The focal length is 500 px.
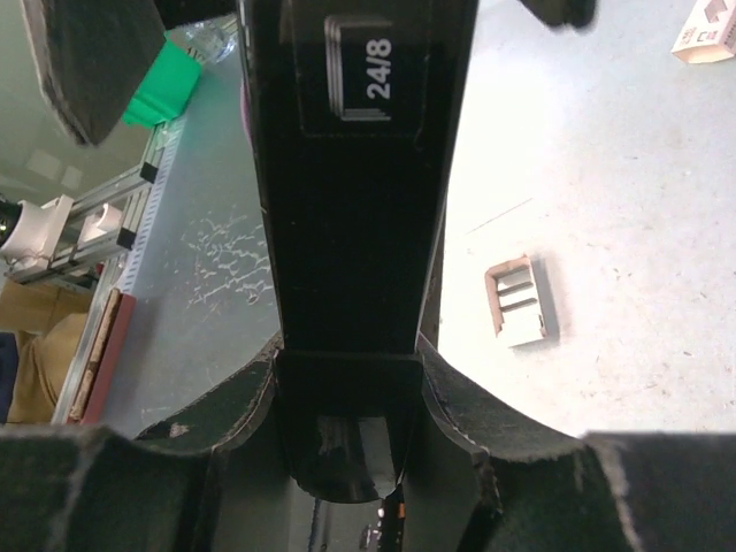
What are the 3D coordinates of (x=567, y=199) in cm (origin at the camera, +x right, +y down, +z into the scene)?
(14.4, -5.5, 36.1)

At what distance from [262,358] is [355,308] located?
30 millimetres

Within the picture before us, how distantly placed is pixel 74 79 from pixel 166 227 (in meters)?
0.672

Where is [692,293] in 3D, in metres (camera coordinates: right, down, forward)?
(0.189, 0.010, 0.291)

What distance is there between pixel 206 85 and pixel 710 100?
2.410ft

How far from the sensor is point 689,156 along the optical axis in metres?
0.322

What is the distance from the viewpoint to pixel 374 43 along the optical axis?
0.063 m

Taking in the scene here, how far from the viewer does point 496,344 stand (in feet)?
1.151

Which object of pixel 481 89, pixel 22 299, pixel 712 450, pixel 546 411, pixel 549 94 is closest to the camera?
pixel 712 450

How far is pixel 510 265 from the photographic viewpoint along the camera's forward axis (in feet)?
1.175

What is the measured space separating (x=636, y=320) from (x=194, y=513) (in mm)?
313

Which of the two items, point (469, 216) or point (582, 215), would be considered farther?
point (469, 216)

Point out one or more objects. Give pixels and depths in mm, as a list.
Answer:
- black stapler (358,207): 78 mm

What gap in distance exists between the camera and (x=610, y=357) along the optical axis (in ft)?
0.998

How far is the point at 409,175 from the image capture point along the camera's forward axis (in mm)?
74

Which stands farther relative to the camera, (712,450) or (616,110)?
(616,110)

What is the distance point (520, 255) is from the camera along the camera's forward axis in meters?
0.366

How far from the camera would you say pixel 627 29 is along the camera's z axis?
0.386 meters
